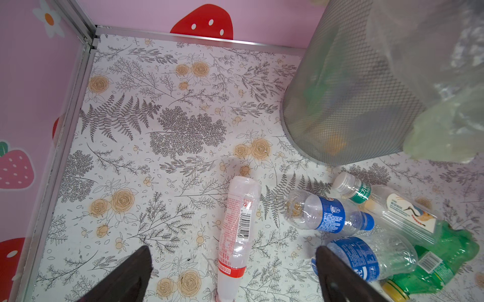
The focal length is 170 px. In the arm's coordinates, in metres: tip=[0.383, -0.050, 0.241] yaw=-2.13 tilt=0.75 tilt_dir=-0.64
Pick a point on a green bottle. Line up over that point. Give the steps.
Green bottle: at (434, 279)
Where the gripper would land: (225, 227)
Offset right in the image: about 0.340 m
Offset up in the image: about -0.078 m
Image right, in the arm's axes = (cos(yaw), sin(yaw)) = (cos(-2.13), sin(-2.13)) = (-0.531, -0.848)
Image up, in the arm's axes = (-sin(yaw), cos(yaw)) = (0.848, -0.531)
Move = offset right * image right + offset up * image up = 0.340 * (-0.531, -0.848) + (-0.078) * (0.848, -0.531) = (-0.247, -0.247) m
Target = tip + move = (0.383, -0.050) + (-0.247, -0.247) = (0.136, -0.297) m
Length of the move = sqrt((-0.247)^2 + (-0.247)^2) = 0.349 m
Lined up before the move (within 0.02 m)? 0.349 >= 0.02, so no
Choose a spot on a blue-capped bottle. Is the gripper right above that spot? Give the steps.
Blue-capped bottle: at (311, 212)
Where the gripper would land: (225, 227)
Offset right in the image: about 0.140 m
Offset up in the image: about 0.021 m
Image right, in the arm's axes = (cos(yaw), sin(yaw)) = (cos(-2.13), sin(-2.13)) = (-0.531, -0.848)
Image up, in the arm's axes = (-sin(yaw), cos(yaw)) = (0.848, -0.531)
Move = offset right * image right + offset up * image up = 0.140 * (-0.531, -0.848) + 0.021 * (0.848, -0.531) = (-0.057, -0.130) m
Target = tip + move = (0.383, -0.050) + (-0.057, -0.130) = (0.326, -0.180) m
Length of the move = sqrt((-0.057)^2 + (-0.130)^2) = 0.142 m
Lined up (within 0.02 m)? 0.142 >= 0.02, so no
